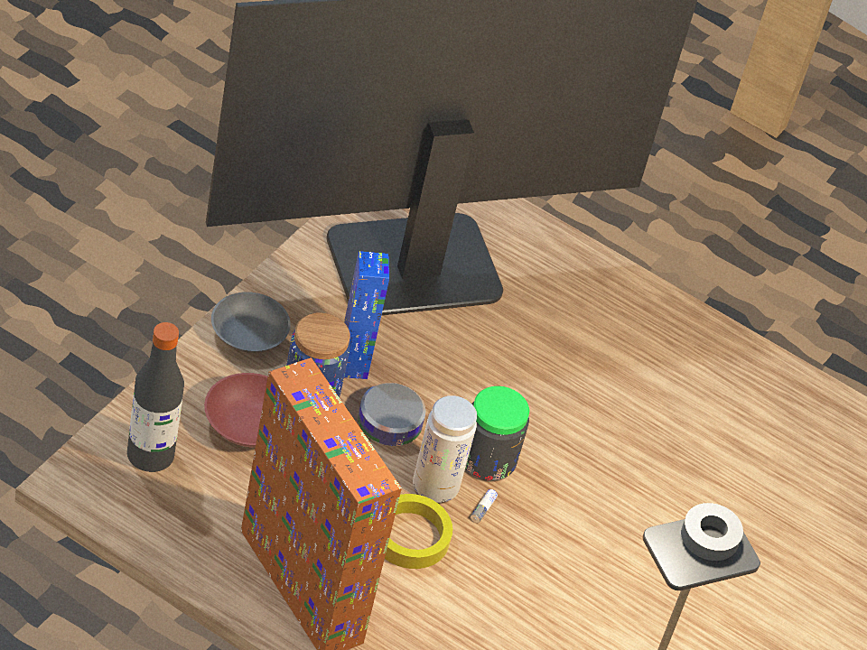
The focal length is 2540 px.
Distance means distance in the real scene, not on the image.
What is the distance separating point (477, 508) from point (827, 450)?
20.09 inches

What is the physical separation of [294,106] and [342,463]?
21.99 inches

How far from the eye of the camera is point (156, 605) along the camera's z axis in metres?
4.108

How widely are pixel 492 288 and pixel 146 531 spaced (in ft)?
2.109

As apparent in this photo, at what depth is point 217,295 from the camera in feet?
15.051

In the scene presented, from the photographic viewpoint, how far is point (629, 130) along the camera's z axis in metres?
3.416

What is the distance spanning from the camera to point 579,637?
3.123 m

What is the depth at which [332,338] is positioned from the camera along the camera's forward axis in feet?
10.618

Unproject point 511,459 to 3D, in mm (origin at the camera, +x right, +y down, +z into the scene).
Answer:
(100, 171, 3243)

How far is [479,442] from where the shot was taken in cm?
321.9

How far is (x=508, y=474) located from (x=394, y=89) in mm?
514

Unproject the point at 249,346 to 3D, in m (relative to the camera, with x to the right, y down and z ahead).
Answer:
(-0.243, 0.028, 3.353)

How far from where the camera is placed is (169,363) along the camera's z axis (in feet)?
10.050

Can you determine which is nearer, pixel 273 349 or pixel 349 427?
pixel 349 427

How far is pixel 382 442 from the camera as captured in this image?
3.273 m

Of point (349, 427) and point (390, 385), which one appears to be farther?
point (390, 385)

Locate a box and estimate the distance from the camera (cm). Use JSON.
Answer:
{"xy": [319, 506], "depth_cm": 291.6}

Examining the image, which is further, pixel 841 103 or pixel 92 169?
pixel 841 103
